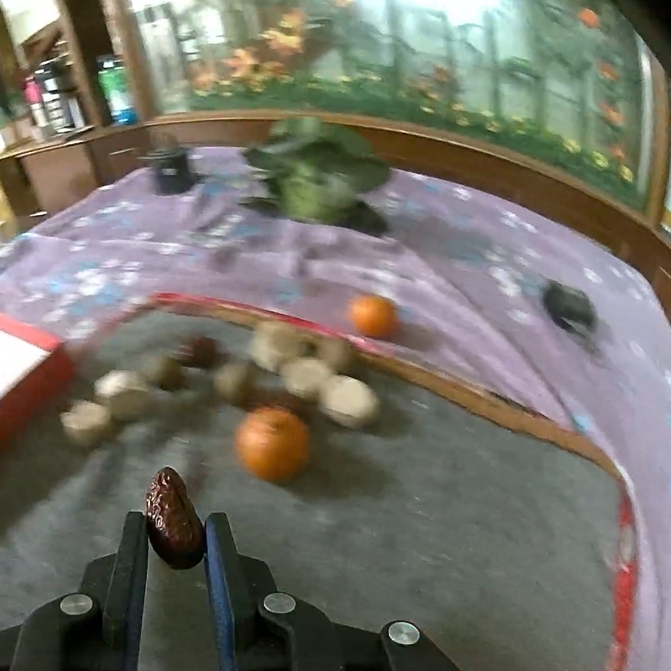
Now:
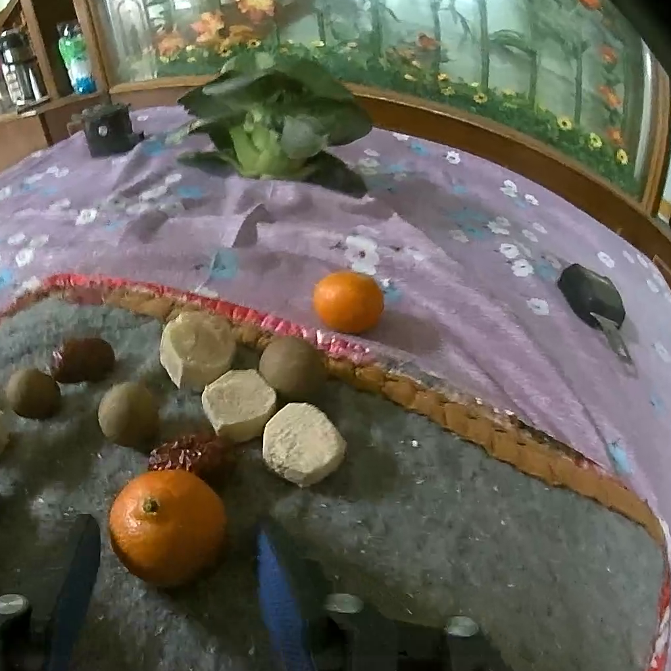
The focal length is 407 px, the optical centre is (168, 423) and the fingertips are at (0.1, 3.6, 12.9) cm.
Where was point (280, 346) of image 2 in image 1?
[333, 344]
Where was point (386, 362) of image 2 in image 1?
[399, 355]
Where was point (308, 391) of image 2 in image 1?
[351, 371]
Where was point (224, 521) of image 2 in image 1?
[309, 441]
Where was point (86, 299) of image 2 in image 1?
[189, 312]
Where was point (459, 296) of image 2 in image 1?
[454, 311]
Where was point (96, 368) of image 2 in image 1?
[207, 358]
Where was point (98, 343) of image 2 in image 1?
[209, 340]
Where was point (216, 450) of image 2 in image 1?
[296, 403]
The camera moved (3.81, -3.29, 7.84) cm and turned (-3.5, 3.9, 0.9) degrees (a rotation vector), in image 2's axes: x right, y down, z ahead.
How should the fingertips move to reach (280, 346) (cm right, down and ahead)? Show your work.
In image 1: (333, 344)
Lens distortion: too large to triangulate
Depth ≈ 14.0 cm
Right of the camera ≈ 4.0 cm
Down from the camera ≈ -2.8 cm
Offset = (right, down, depth) - fingertips = (4.0, -2.8, 14.0) - (0.1, 3.6, 12.9) = (3.9, -6.4, 1.1) cm
Between the fingers? no
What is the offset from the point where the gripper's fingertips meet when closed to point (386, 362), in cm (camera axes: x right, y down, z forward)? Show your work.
In image 1: (399, 355)
Lens distortion: too large to triangulate
Depth ≈ 15.0 cm
Right of the camera ≈ 9.1 cm
Down from the camera ≈ -2.5 cm
Offset = (right, down, depth) - fingertips = (9.1, -2.5, 15.0) - (0.1, 3.6, 12.9) = (9.0, -6.1, 2.1) cm
Between the fingers? no
